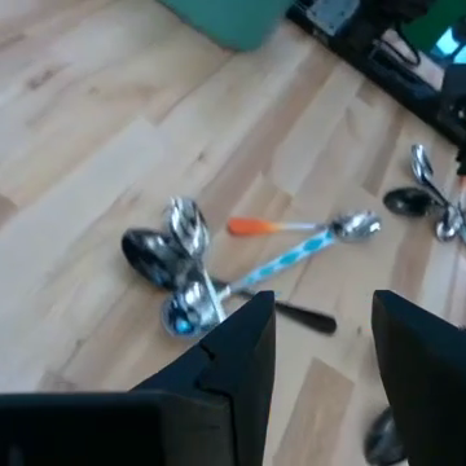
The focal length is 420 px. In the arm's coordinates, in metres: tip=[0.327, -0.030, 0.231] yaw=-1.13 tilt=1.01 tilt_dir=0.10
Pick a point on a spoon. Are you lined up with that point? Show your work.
Spoon: pixel (148, 247)
Spot straight below the gripper: (140, 432)
Error right in the picture: about -0.022 m
Error up in the picture: about 0.127 m
Picture right, in the arm's axes = (cos(yaw), sin(yaw)) = (cos(-1.13), sin(-1.13)) = (0.427, -0.904)
Picture up, in the arm's axes = (-sin(yaw), cos(yaw)) = (0.904, 0.427)
Move = error right * picture right + error up * picture up = -0.022 * (0.427, -0.904) + 0.127 * (0.904, 0.427) = (0.105, 0.074) m
Goal = tip + move = (0.327, -0.030) + (0.105, 0.074) = (0.432, 0.044) m
Distance to move = sqrt(0.105^2 + 0.074^2) = 0.128 m
Lined up (within 0.02 m)? 0.128 >= 0.02, so no
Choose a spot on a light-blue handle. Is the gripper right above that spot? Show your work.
Light-blue handle: pixel (324, 238)
Spot straight below the gripper: (140, 432)
Error right in the picture: about 0.148 m
Error up in the picture: about 0.192 m
Picture right, in the arm's axes = (cos(yaw), sin(yaw)) = (cos(-1.13), sin(-1.13)) = (0.427, -0.904)
Picture up, in the arm's axes = (-sin(yaw), cos(yaw)) = (0.904, 0.427)
Move = error right * picture right + error up * picture up = 0.148 * (0.427, -0.904) + 0.192 * (0.904, 0.427) = (0.237, -0.052) m
Goal = tip + move = (0.327, -0.030) + (0.237, -0.052) = (0.564, -0.082) m
Distance to move = sqrt(0.237^2 + (-0.052)^2) = 0.243 m
Lined up (within 0.02 m)? 0.243 >= 0.02, so no
